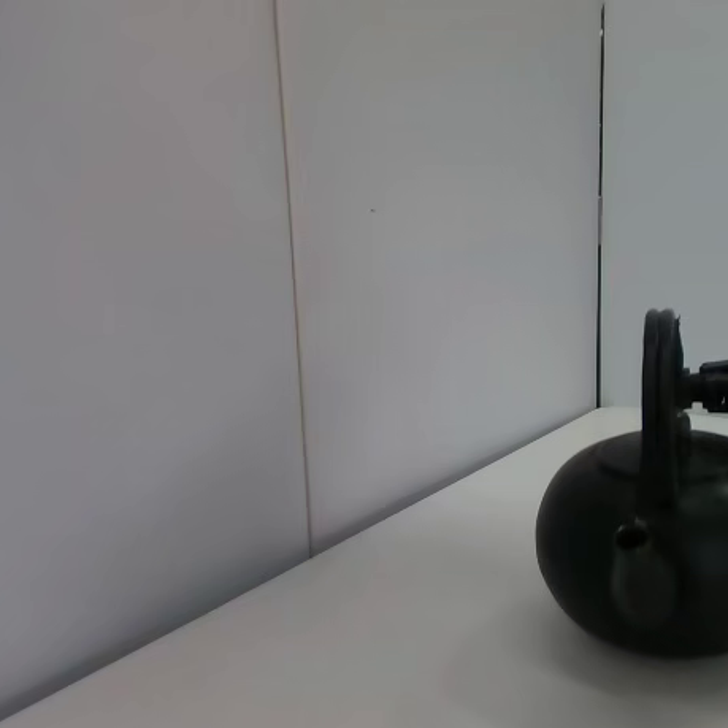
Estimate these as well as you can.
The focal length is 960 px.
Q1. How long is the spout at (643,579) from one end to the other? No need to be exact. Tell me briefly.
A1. About 2 in, I think.

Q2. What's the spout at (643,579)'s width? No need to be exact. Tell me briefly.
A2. 1 in wide.

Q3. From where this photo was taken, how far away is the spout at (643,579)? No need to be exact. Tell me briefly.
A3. Looks like 17 in.

